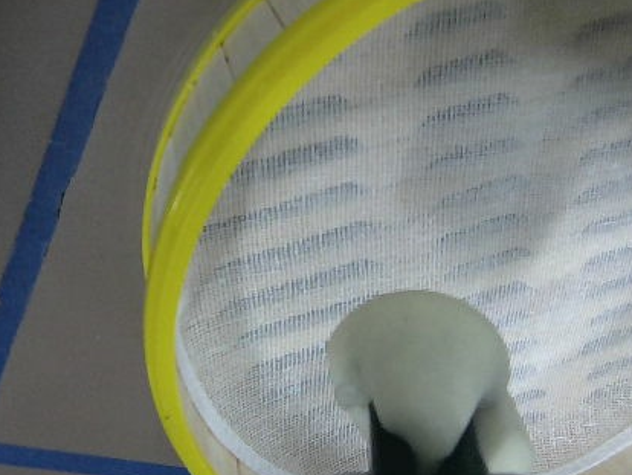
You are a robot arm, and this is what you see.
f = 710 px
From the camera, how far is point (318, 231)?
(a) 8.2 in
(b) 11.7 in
(a) 8.2 in
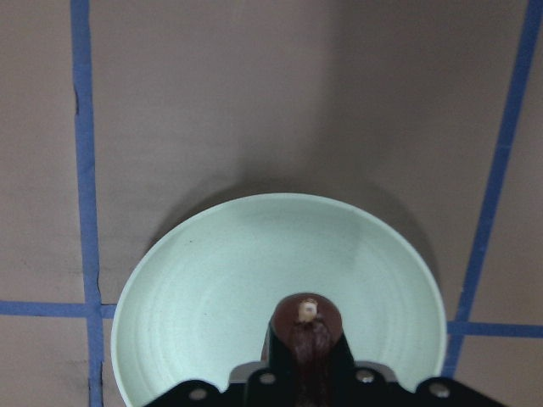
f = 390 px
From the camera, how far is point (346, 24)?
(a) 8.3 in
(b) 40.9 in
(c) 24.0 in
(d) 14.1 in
(a) 8.3 in
